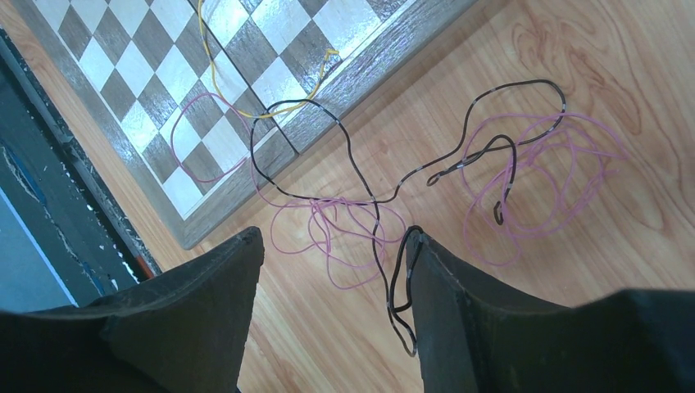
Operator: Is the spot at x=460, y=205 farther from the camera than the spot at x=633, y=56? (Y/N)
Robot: Y
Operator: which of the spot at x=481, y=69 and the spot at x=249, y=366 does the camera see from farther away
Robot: I think the spot at x=249, y=366.
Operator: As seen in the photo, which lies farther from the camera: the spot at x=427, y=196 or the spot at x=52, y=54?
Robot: It's the spot at x=52, y=54.
